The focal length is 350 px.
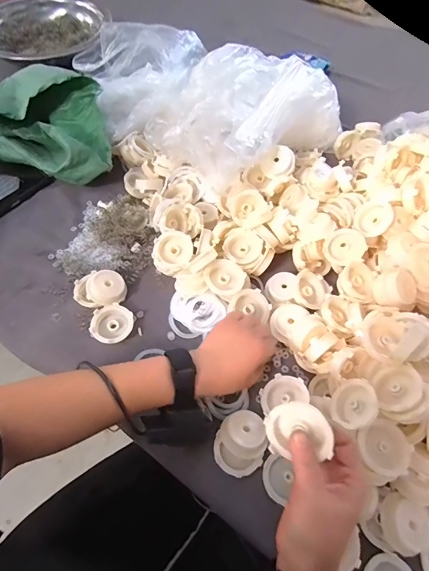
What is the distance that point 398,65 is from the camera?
1018mm

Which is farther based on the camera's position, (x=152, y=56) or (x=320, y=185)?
(x=152, y=56)

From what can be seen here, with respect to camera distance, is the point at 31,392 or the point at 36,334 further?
the point at 36,334

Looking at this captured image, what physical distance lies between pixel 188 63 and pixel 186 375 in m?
0.593

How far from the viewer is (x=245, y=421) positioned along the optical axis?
0.398 m

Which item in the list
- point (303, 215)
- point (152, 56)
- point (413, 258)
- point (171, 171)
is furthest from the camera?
point (152, 56)

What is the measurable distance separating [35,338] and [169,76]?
1.670ft

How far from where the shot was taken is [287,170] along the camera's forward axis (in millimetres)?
560

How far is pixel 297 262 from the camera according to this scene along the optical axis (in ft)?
1.649

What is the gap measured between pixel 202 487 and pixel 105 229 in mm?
382

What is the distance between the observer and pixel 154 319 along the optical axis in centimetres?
48.6

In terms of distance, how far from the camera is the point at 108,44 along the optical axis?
27.15 inches

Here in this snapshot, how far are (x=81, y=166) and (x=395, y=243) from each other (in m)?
0.487

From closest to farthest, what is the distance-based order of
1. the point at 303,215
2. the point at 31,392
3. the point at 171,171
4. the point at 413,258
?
1. the point at 31,392
2. the point at 413,258
3. the point at 303,215
4. the point at 171,171

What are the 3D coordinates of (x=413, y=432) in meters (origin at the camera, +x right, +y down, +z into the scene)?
(0.216, 0.160, 0.382)

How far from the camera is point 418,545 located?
0.355 metres

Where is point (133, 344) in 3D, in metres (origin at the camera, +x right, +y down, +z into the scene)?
(-0.108, 0.079, 0.466)

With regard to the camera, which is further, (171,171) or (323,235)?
(171,171)

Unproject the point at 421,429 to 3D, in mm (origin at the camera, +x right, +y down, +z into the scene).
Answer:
(222, 155, 378)

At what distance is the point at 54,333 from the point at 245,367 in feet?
0.865

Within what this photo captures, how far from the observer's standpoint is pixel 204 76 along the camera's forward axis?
588 mm

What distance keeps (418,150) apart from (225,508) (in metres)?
0.559

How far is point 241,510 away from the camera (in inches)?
14.45
